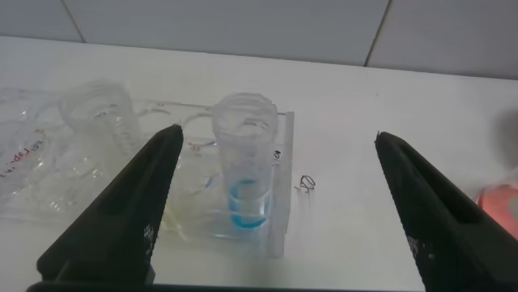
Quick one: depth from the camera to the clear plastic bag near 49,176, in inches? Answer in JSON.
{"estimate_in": 8.9}
